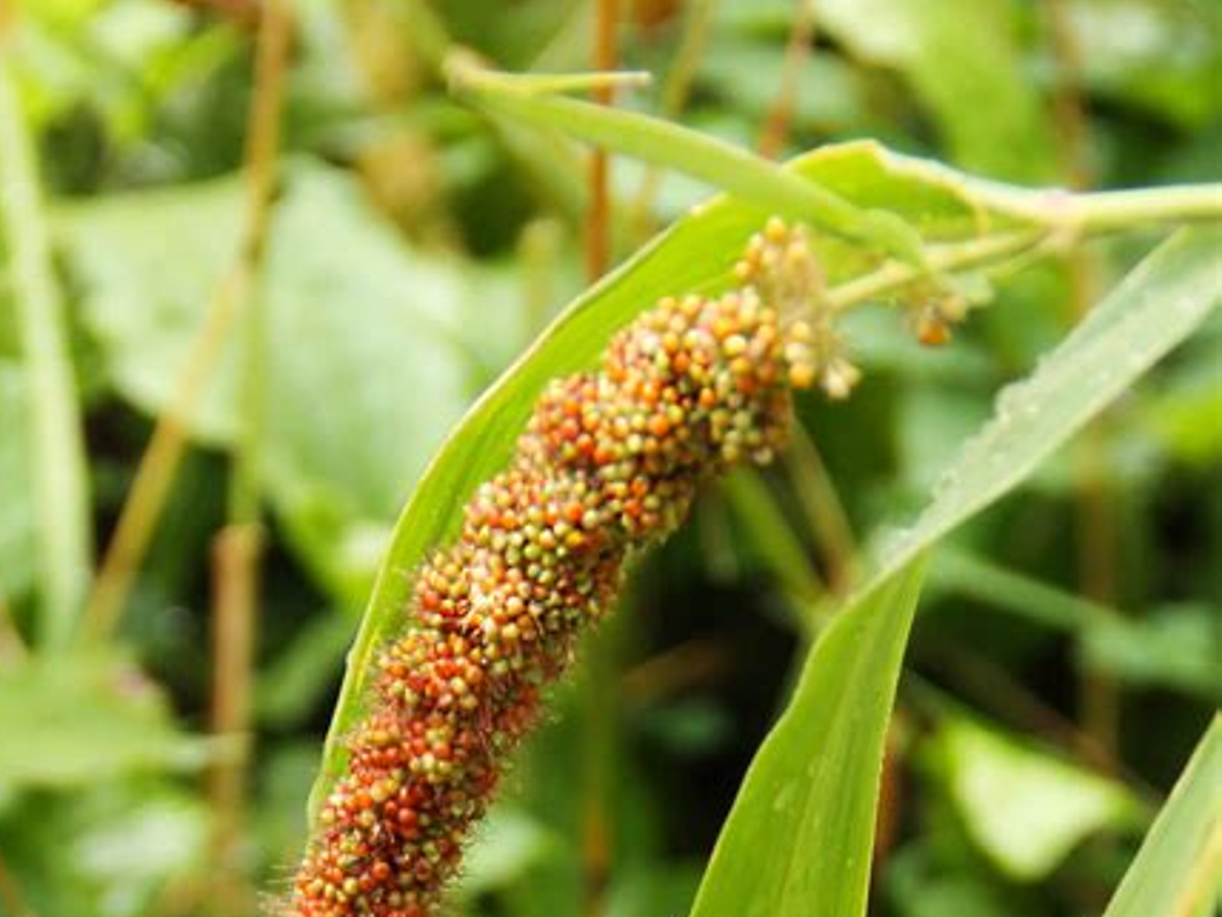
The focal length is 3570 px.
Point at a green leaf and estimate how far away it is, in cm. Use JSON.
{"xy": [683, 158], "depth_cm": 37.4}
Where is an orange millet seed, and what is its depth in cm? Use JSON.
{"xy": [426, 818], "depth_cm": 40.1}
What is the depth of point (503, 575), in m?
0.395
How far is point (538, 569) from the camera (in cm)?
39.2
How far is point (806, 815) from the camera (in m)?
0.414
